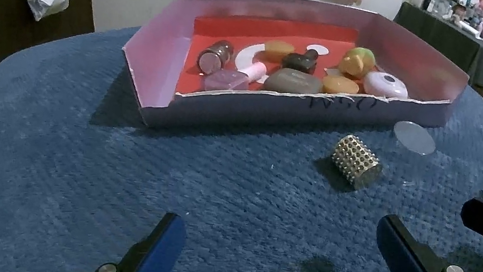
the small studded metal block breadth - 1.0 inches
